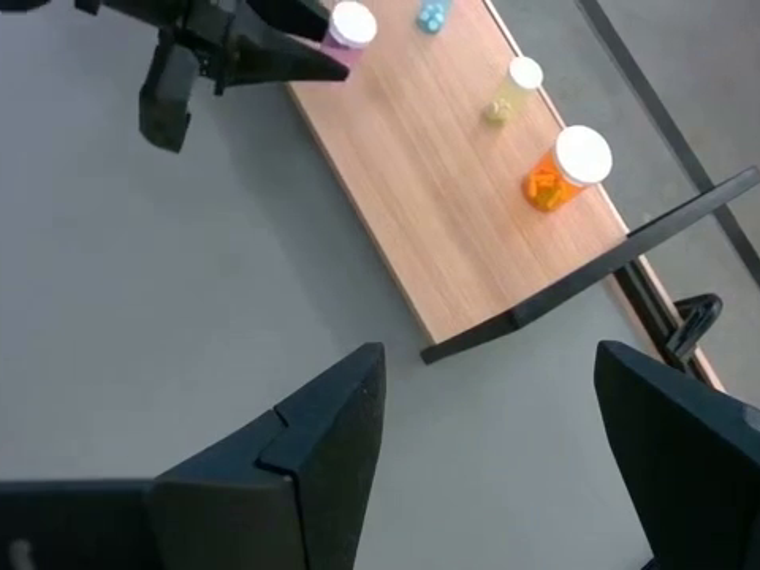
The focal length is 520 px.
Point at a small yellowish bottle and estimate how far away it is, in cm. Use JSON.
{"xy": [523, 81], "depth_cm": 37.3}
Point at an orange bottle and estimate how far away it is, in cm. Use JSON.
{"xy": [572, 168], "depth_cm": 36.1}
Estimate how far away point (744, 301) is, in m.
1.558
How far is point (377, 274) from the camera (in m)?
0.413
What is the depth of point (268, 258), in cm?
39.2
